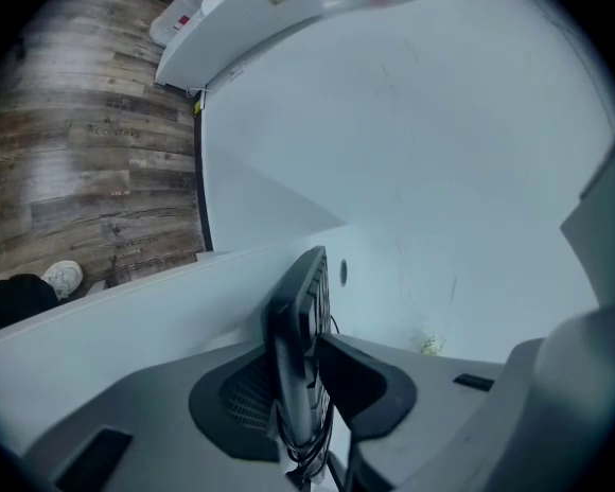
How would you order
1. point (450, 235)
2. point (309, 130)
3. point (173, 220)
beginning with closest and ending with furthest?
point (450, 235), point (309, 130), point (173, 220)

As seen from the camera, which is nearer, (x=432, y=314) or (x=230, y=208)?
(x=432, y=314)

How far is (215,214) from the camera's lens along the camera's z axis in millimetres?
737

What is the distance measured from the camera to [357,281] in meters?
0.497

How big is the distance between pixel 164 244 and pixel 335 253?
819mm

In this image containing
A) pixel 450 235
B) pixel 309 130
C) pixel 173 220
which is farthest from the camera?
pixel 173 220

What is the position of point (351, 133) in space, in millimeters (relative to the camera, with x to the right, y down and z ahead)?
(136, -348, 431)

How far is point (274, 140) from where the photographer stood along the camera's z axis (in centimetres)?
54.0

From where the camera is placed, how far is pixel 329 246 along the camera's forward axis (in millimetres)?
307

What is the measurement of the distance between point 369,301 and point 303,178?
0.464 m

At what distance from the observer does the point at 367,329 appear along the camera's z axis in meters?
0.507

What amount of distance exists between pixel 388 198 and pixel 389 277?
0.233 meters

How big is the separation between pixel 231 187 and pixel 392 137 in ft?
2.129

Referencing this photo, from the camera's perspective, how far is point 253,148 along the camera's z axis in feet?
1.908

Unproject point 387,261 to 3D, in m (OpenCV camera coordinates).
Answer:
(0.240, 0.044, 0.451)

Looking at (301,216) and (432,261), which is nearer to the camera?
(432,261)

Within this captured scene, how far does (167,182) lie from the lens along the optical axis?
632mm

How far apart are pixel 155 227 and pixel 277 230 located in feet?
2.024

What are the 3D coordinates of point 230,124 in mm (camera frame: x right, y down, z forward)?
(-357, -581, 615)

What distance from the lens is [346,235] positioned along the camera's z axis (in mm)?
416

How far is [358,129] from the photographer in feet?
1.379

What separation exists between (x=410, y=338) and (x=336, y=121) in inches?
29.94
